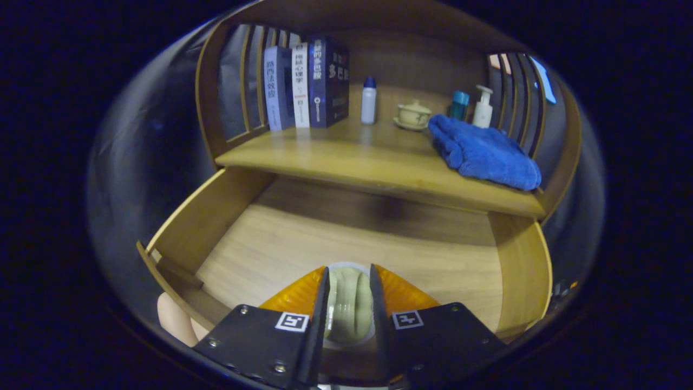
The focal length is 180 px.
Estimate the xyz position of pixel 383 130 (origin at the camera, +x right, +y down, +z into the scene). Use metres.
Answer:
(0.066, -0.172, 0.341)

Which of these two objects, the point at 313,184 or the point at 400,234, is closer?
the point at 400,234

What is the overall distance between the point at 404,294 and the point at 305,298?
2.42 inches

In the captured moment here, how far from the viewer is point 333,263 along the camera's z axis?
240 mm

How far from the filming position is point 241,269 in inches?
8.57

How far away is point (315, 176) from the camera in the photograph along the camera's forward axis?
207 mm

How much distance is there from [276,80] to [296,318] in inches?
16.24

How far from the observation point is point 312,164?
0.215 m

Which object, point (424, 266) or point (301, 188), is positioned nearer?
point (424, 266)

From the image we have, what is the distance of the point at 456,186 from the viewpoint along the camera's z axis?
0.617 feet

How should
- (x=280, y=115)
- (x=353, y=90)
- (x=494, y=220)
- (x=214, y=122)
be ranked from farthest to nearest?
(x=353, y=90)
(x=280, y=115)
(x=494, y=220)
(x=214, y=122)

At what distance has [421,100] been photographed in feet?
1.215

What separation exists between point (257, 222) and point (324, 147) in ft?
0.636

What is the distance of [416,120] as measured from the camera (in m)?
0.324

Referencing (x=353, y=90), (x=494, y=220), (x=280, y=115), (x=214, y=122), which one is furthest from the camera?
(x=353, y=90)

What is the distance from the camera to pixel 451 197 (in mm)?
179

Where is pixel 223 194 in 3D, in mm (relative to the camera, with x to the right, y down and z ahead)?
(-226, -15, 254)

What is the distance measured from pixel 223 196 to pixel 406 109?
408mm

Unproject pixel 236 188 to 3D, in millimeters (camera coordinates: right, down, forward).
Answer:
(-216, -30, 281)

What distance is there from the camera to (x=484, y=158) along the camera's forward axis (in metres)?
0.172

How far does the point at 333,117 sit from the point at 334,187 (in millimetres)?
184

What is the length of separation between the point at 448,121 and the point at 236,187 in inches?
15.97

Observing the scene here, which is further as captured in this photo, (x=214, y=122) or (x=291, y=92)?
(x=291, y=92)
